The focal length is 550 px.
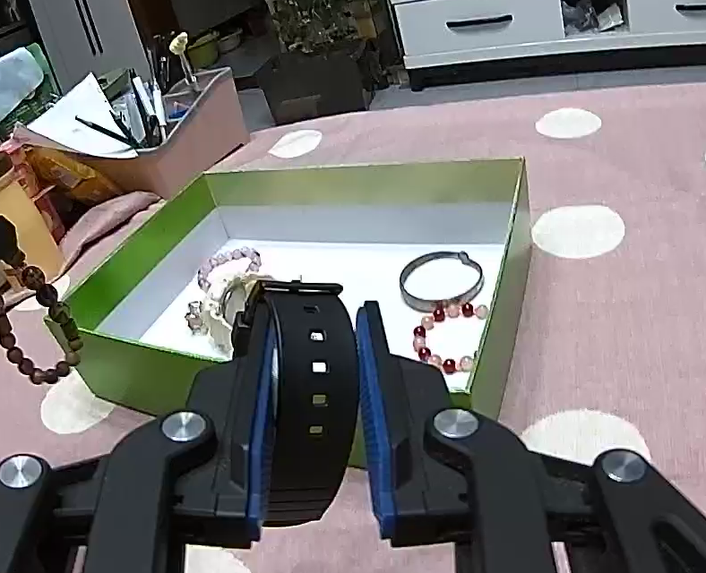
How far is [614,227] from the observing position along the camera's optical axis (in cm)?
38.5

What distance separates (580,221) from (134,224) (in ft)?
1.50

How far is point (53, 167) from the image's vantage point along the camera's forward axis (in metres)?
0.55

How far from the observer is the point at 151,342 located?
401mm

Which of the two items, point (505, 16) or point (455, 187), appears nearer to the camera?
point (455, 187)

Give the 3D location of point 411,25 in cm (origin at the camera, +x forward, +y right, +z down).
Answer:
(178.5, 21.8, -91.1)

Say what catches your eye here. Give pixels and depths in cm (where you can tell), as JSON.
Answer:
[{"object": "black watch", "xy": [312, 405], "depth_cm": 10.8}, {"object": "box", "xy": [124, 324]}]

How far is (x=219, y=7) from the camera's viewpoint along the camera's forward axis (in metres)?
3.26

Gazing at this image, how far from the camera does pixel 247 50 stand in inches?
133.23

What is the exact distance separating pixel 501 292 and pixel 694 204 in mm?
236

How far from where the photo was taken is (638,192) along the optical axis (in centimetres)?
40.8

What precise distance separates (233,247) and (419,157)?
21.2 centimetres

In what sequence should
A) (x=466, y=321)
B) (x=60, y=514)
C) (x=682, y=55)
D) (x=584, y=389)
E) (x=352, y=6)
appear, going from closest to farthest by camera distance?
(x=60, y=514)
(x=584, y=389)
(x=466, y=321)
(x=682, y=55)
(x=352, y=6)

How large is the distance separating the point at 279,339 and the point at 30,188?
0.58 metres

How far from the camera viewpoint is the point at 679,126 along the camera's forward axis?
46.9cm

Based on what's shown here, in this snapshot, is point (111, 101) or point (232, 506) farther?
point (111, 101)

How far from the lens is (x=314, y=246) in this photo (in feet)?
1.51

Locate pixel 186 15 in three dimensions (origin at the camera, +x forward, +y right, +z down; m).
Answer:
(2.953, -1.014, -1.622)
